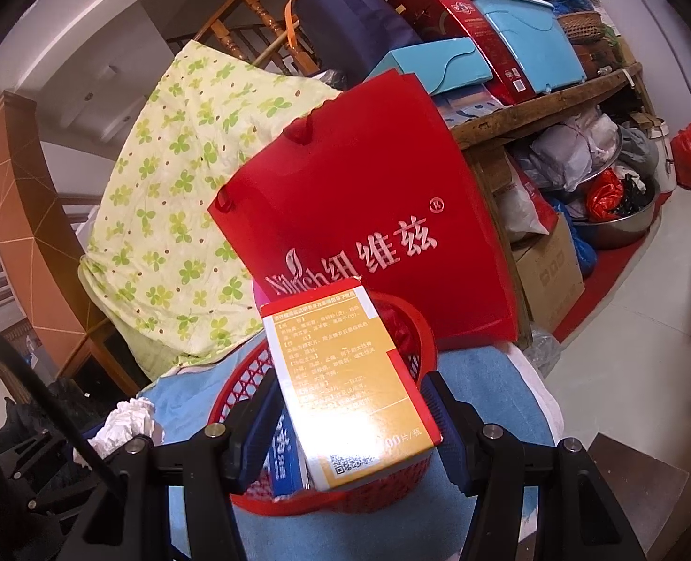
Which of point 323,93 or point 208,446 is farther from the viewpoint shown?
point 323,93

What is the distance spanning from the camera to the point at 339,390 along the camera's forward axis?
0.096 meters

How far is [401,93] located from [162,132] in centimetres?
130.8

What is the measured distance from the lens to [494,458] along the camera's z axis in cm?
6.0

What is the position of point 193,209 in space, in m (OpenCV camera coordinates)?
(-0.646, -0.310, 1.084)

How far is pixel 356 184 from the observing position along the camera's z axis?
26.0cm

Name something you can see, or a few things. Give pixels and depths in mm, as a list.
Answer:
- orange box [345, 389]: 97 mm

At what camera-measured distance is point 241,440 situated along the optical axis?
0.238 ft

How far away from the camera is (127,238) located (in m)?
1.048

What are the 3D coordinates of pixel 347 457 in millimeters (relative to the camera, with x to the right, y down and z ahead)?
(0, 57, 80)

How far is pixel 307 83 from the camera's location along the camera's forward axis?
62.5 centimetres

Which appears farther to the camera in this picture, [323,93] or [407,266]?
[323,93]

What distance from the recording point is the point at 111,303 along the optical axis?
99.5 cm

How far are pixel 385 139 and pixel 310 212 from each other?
4.09 inches

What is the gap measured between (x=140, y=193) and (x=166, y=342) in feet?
2.259

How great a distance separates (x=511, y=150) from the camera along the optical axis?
88.4 cm

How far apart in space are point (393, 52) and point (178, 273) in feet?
3.734

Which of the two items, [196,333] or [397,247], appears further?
[196,333]
